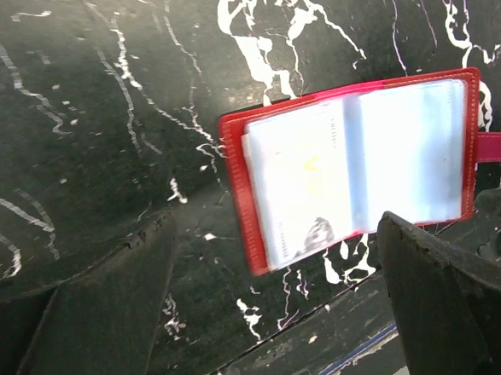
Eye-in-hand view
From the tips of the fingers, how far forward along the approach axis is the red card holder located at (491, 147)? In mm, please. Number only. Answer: 80
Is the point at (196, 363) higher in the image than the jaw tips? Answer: no
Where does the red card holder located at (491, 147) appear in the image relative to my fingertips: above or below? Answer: above
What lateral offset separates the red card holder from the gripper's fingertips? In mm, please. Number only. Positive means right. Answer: 135
